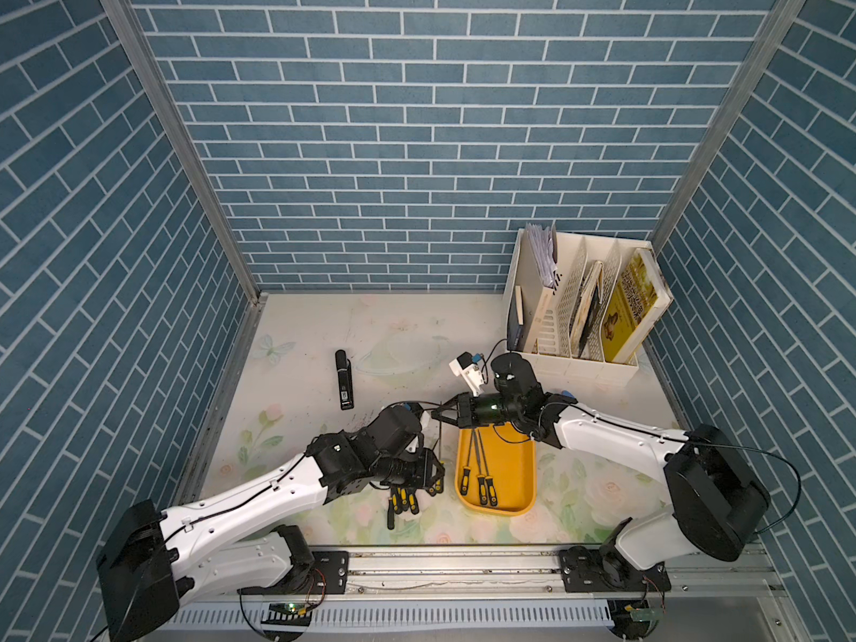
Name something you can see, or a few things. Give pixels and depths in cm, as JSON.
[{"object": "old black cover book", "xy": [583, 327], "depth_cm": 103.9}, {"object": "yellow cover book", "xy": [643, 299], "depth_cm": 90.1}, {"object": "aluminium base rail", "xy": [688, 591], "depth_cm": 73.4}, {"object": "purple striped papers", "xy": [542, 238], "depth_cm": 93.6}]
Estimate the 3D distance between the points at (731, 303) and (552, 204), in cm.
46.4
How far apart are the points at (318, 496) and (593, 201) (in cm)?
95.3
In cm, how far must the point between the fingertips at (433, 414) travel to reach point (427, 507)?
20.6
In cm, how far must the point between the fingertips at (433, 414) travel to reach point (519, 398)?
20.8
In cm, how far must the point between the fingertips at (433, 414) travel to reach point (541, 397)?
22.7
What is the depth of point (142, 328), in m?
0.78
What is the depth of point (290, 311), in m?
1.20
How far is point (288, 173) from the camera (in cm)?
96.9
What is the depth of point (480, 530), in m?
0.80
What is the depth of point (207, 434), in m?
0.98
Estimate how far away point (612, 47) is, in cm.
76.7
